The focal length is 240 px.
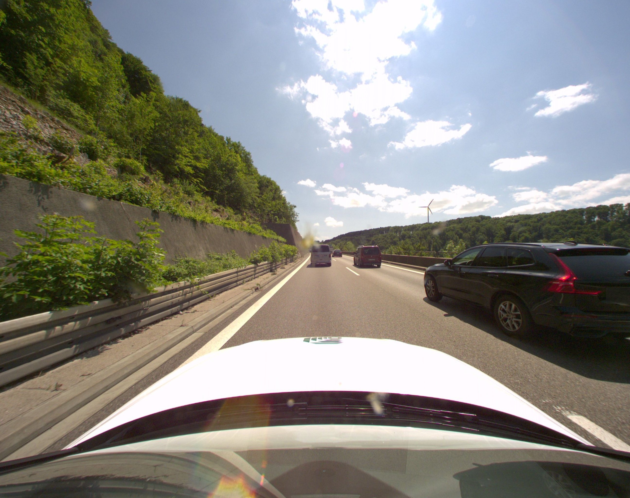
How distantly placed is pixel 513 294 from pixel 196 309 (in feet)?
21.3

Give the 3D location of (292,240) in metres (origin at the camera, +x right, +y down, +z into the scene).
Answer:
(-4.52, -1.16, 39.83)

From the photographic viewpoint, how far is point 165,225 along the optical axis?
26.9 feet

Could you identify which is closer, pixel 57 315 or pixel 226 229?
pixel 57 315

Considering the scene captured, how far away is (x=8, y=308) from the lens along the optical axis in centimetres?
291

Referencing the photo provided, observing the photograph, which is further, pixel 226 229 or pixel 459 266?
pixel 226 229

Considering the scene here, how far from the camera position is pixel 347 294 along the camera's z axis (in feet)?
26.3

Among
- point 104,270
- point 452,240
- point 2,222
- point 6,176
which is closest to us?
point 104,270

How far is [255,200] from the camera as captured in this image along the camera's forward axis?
47.5 metres

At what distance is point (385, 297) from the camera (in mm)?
7461

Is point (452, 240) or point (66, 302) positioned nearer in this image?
point (66, 302)

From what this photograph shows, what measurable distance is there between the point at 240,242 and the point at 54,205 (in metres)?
10.8

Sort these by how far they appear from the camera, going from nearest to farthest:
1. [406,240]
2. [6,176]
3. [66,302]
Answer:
[66,302], [6,176], [406,240]

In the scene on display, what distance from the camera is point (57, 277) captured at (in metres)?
3.15

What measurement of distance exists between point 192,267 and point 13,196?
4376 millimetres

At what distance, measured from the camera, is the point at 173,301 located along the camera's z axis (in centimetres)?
503

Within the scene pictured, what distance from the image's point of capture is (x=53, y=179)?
490cm

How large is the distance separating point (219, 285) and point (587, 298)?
782cm

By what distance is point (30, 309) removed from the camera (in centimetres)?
296

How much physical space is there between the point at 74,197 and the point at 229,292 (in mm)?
4346

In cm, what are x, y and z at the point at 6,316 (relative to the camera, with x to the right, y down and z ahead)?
(-379, 82, 285)

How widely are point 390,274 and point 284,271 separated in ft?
23.1

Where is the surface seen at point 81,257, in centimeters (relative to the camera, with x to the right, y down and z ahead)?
(-335, 13, 331)
